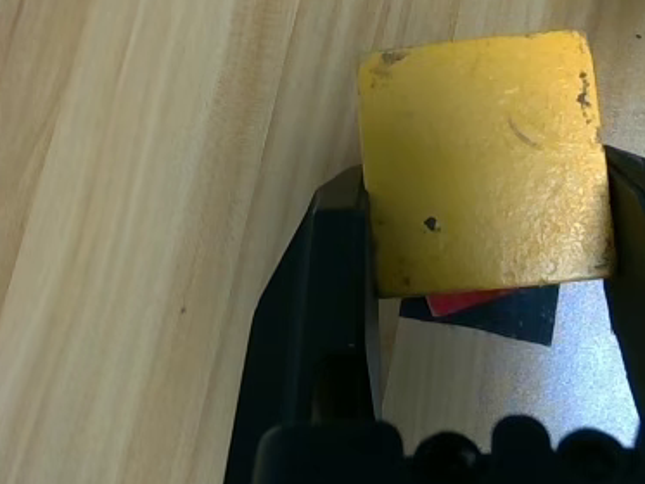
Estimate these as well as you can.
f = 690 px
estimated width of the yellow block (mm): 38
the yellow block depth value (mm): 112
